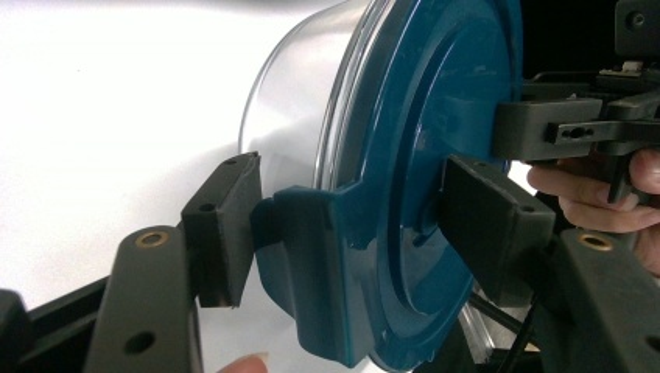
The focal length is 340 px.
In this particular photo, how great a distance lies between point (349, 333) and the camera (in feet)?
0.283

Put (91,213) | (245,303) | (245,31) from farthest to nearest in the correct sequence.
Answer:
(245,31), (245,303), (91,213)

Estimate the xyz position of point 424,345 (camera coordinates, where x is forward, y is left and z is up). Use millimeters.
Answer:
(133, -37, -63)

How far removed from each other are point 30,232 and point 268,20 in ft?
0.580

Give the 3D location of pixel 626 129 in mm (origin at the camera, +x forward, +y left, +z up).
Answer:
(132, -117, 23)

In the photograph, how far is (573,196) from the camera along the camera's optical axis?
0.663 ft

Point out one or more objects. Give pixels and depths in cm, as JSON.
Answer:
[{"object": "side latch", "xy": [301, 257], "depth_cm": 8.5}]

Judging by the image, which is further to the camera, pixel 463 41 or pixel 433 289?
pixel 433 289

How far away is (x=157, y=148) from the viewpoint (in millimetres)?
155

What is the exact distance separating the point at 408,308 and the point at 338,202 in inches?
2.34

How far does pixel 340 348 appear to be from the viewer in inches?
3.45

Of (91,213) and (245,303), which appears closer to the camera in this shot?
(91,213)

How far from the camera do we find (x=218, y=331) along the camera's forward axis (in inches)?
5.84

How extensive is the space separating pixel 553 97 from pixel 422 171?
0.441 ft

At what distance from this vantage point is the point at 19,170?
122 mm

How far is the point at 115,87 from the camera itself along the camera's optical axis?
0.151 meters

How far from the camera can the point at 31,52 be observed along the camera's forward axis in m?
0.135

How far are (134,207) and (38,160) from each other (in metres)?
0.037
